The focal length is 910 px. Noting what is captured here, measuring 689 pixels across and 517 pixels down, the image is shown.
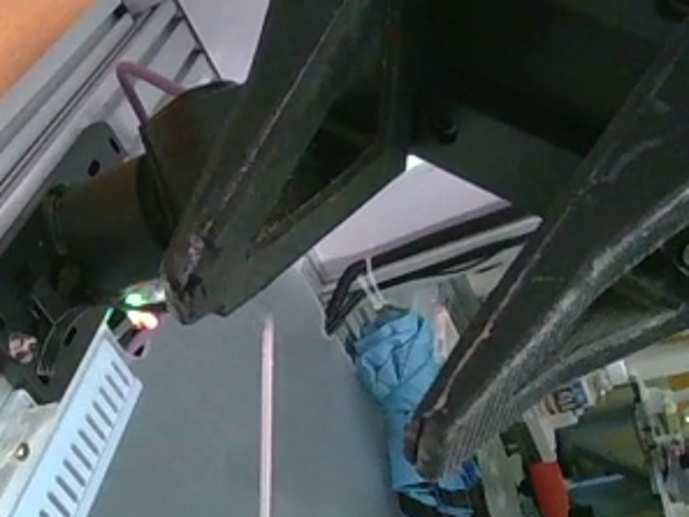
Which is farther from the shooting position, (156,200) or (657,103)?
(156,200)

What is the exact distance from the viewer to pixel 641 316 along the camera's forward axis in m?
0.15

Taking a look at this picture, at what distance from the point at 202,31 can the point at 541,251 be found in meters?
0.67

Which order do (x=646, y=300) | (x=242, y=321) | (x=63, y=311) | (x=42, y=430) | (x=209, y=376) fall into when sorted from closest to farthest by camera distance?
(x=646, y=300) → (x=42, y=430) → (x=63, y=311) → (x=209, y=376) → (x=242, y=321)

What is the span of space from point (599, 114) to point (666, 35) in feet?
0.08

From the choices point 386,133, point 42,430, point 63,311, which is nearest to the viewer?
point 386,133

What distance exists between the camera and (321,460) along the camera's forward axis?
700 mm

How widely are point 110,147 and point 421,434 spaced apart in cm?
47.4

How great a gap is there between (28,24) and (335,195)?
42.4 centimetres

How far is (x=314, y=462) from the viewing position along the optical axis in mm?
685

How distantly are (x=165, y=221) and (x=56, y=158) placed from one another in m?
0.10

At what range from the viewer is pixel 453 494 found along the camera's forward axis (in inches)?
32.73

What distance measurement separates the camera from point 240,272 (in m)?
0.14

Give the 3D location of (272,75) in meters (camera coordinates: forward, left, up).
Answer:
(0.137, 0.011, 0.027)

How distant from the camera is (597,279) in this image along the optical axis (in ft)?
0.39

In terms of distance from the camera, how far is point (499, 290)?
11.9 cm

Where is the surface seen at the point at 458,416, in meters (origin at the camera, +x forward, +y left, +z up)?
(0.114, -0.014, -0.020)

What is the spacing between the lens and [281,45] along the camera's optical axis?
13.8cm

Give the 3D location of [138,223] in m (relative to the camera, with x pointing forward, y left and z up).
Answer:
(0.437, 0.100, 0.017)

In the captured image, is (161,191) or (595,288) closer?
(595,288)

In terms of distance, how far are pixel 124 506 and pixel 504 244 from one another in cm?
45.6

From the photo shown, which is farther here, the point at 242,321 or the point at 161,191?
the point at 242,321

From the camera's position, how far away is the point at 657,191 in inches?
4.69
